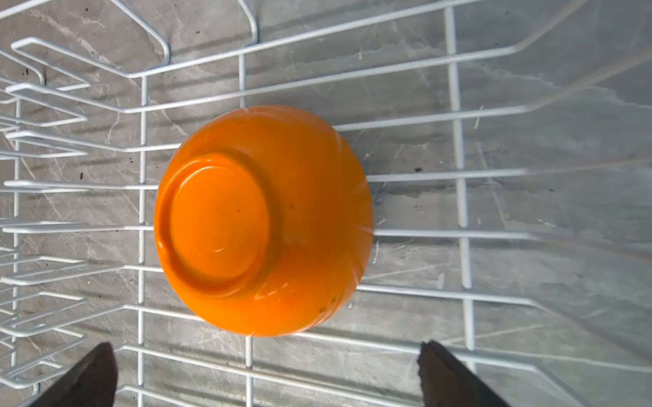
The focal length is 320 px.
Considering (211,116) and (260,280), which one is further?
(211,116)

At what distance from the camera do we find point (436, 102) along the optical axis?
7.20 inches

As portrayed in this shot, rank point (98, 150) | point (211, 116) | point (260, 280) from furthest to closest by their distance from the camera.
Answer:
point (98, 150)
point (211, 116)
point (260, 280)

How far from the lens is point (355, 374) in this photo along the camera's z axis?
19.6cm

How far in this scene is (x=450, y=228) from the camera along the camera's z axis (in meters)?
0.18

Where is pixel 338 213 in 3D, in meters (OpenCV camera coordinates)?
(0.004, 0.003, 0.137)

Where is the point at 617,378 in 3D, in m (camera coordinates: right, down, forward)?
(0.124, 0.070, 0.171)

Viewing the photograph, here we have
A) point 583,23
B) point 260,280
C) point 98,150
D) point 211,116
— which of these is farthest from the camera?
point 98,150

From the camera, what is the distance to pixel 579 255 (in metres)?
0.17

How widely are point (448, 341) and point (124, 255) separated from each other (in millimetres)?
229

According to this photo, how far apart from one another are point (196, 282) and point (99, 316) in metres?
0.19

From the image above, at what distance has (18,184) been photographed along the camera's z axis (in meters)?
0.22

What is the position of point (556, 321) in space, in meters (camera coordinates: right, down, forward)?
(0.104, 0.050, 0.175)

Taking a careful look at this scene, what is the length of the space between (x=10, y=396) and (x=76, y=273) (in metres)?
0.15

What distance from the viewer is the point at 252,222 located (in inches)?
4.73

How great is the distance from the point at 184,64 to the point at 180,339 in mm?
182

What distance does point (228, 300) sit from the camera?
12.6 cm

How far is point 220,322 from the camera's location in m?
0.14

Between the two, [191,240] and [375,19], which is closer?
[191,240]

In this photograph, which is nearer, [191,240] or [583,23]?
[191,240]

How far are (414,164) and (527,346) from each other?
0.10 metres

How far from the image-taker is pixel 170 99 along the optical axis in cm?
22.1

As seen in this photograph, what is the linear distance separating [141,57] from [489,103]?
243 mm
